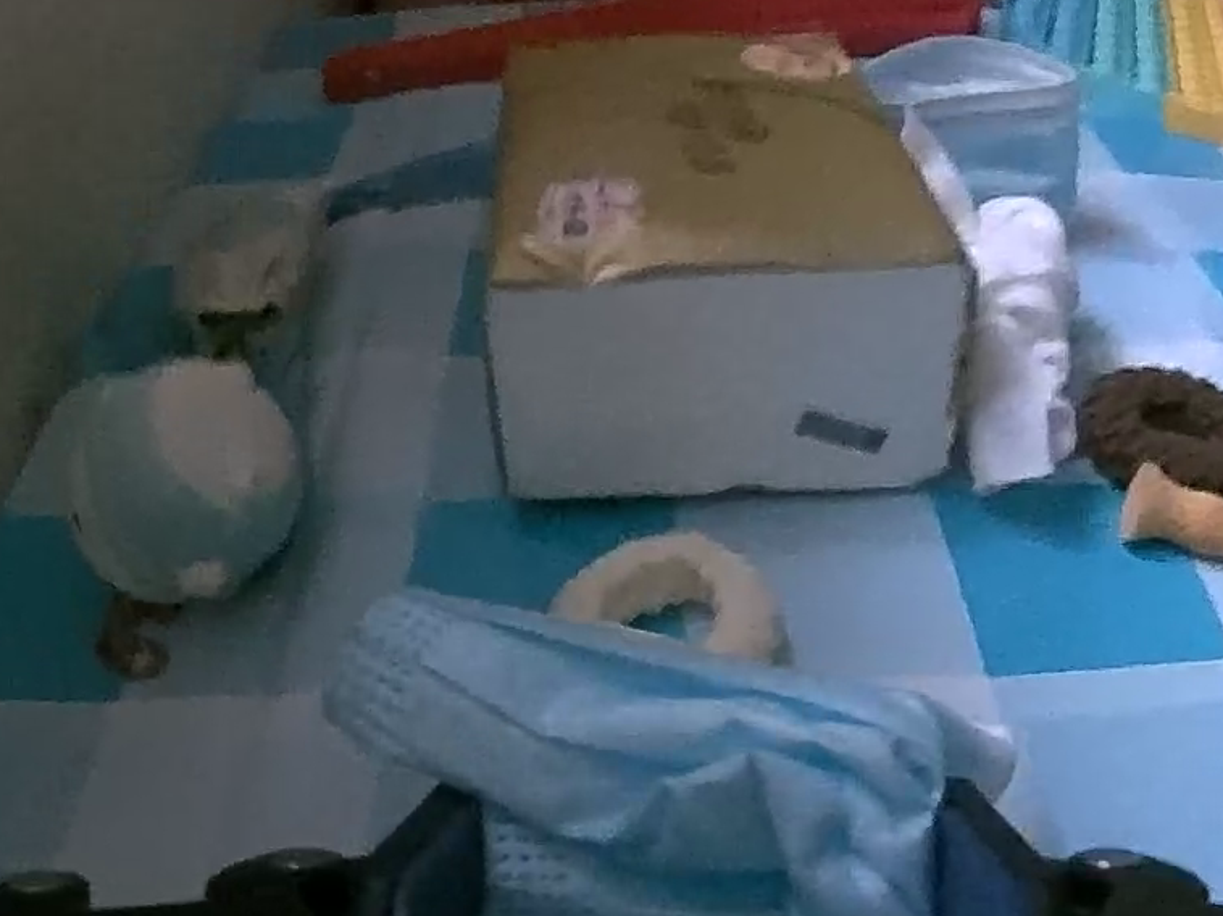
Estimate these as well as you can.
Operator: Looking at the gold-topped tissue box at column 726, row 274, how wide is it in m?
Robot: 0.09 m.
Operator: How far back from the lens is the blue checked counter at column 1065, row 581 in m?
Robot: 0.25 m.
Operator: The gold-topped tissue box at column 726, row 274 — depth in m?
Robot: 0.23 m.
Operator: Please determine how far apart the blue checked counter at column 1065, row 581 and the crumpled blue face mask at column 694, row 807 are. (in m)
Robot: 0.13 m.
